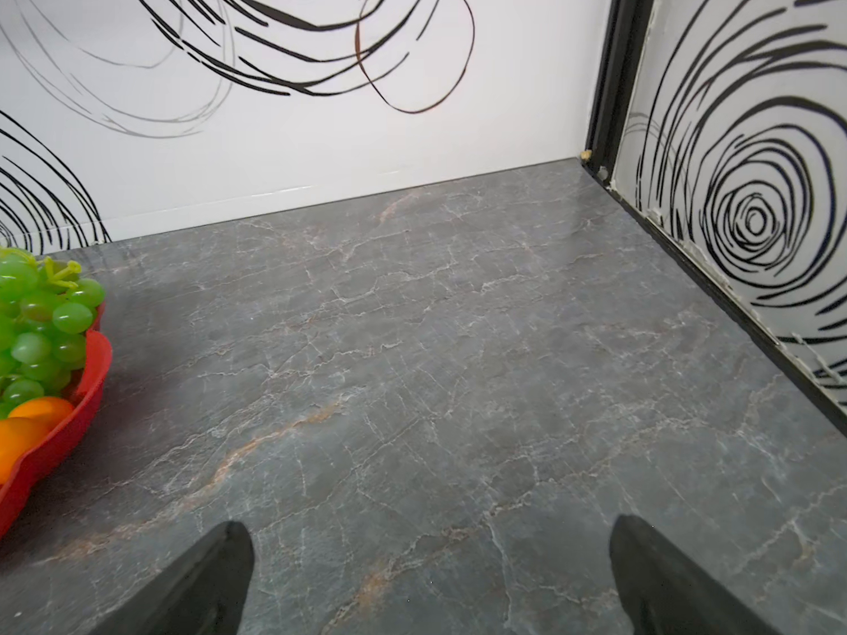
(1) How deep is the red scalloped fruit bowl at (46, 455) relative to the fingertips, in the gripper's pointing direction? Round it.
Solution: 8 centimeters
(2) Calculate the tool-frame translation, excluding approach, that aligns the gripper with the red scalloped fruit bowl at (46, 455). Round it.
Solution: left by 20 centimeters, down by 6 centimeters
